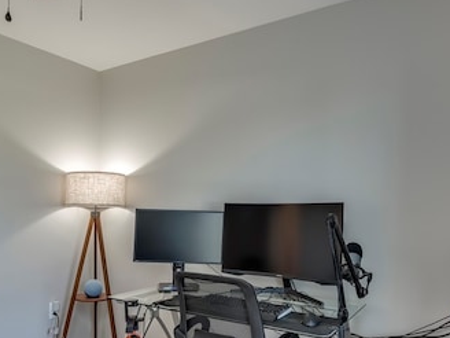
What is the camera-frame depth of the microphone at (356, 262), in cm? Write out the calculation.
Opposite edges: (356, 242), (356, 284)
Actual size across the view ≈ 22.1 cm
Size in pixels = 284 − 242 = 42 px
Focal length ≈ 420 px
Depth = focal length × actual size ÷ size in pixels = 420 × 22.1 ÷ 42 = 221.0 cm
